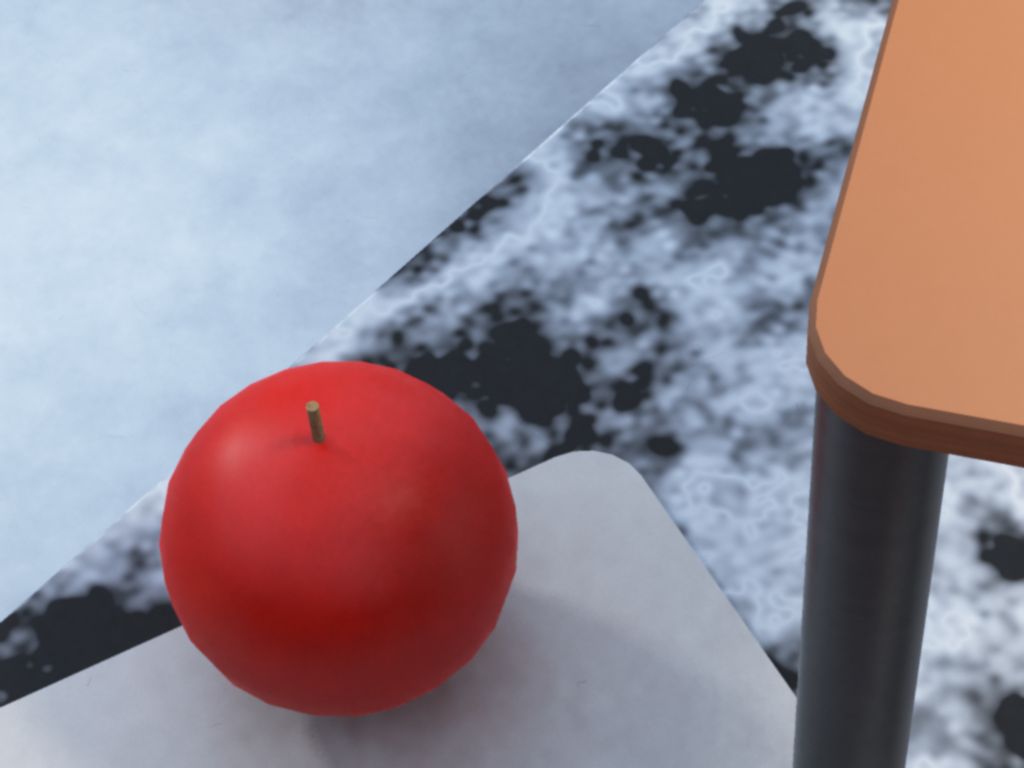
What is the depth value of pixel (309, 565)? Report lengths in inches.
about 17.4 in
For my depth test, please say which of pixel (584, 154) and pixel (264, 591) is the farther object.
pixel (584, 154)
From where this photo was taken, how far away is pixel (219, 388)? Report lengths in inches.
about 62.9 in
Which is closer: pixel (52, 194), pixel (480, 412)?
pixel (480, 412)
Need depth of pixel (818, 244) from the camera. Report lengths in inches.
about 22.3 in
